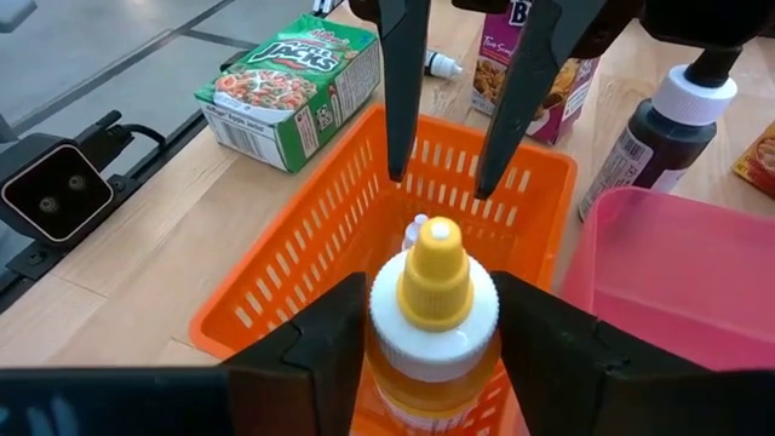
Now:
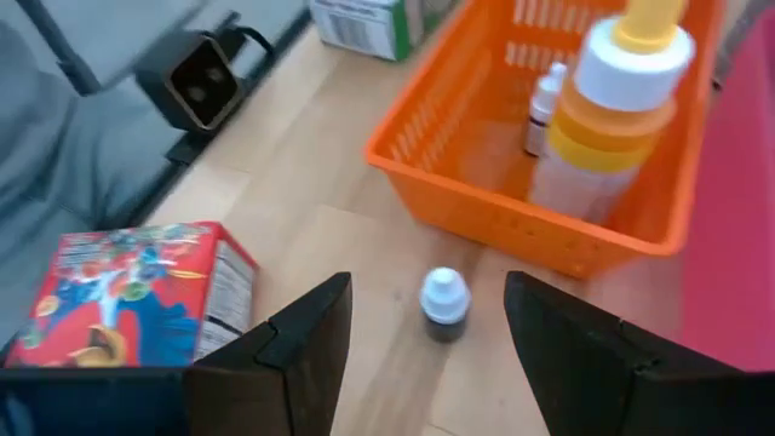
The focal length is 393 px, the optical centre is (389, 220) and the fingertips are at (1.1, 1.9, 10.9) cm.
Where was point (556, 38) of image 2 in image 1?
[449, 176]
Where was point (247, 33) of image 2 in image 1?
[135, 130]
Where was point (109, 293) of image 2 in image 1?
out of view
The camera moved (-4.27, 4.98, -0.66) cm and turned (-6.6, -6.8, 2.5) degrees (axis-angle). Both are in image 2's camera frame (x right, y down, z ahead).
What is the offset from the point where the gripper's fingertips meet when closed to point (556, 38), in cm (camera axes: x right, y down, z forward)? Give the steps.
Match in image 1: (449, 176)
Lens distortion: small
Without the rotation = (449, 176) rotated by (6.6, 6.8, -2.5) degrees = (497, 124)
Shift in y = 124 - 38 = 86 px
Pixels from centre = 124 - 220 = -96 px
Depth = (focal length * move down - pixels from centre * move ahead) / shift = (393 * 4.98 - (-96) * (-0.66)) / 86 = (1957.14 - 63.36) / 86 = 1893.78 / 86 = 22.0 cm
Right of the camera = (x - centre x) * depth / focal length = (556 - 389) * 22.0 / 393 = 9.3 cm
Down from the camera = (y - centre y) * depth / focal length = (38 - 220) * 22.0 / 393 = -10.2 cm
From the fingertips = (right, down, depth) - fingertips = (9.3, -10.2, 22.0) - (1.1, 1.9, 10.9) = (8.2, -12.1, 11.1) cm
Would the fingertips close on that exact spot? no
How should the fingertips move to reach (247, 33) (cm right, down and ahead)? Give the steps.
Match in image 1: (135, 130)
Lens distortion: small
Without the rotation = (135, 130) rotated by (6.6, 6.8, -2.5) degrees = (186, 99)
Shift in y = 99 - 33 = 66 px
Pixels from centre = 99 - 220 = -121 px
Depth = (focal length * move down - pixels from centre * move ahead) / shift = (393 * 4.98 - (-121) * (-0.66)) / 66 = (1957.14 - 79.86) / 66 = 1877.28 / 66 = 28.4 cm
Right of the camera ~ -10.4 cm
Down from the camera ~ -13.7 cm
From the fingertips = (right, down, depth) - fingertips = (-10.4, -13.7, 28.4) - (1.1, 1.9, 10.9) = (-11.5, -15.6, 17.5) cm
Would the fingertips close on that exact spot? no
